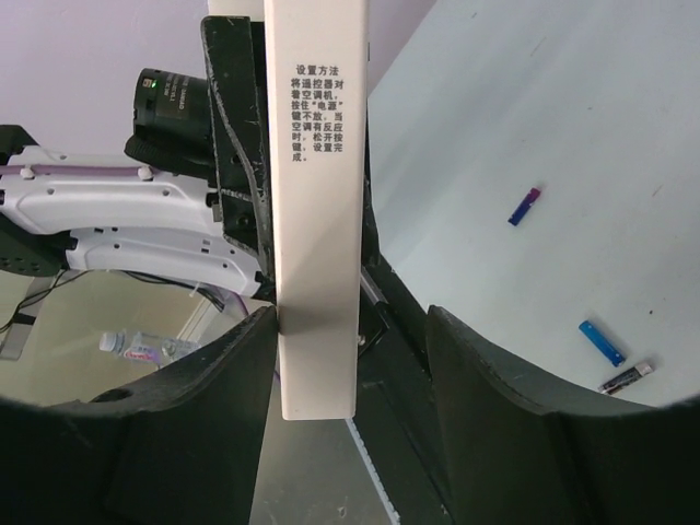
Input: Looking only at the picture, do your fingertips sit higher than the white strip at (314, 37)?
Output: no
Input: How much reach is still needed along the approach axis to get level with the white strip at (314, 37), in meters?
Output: 0.042 meters
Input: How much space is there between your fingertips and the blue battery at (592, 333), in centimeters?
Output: 29.8 centimeters
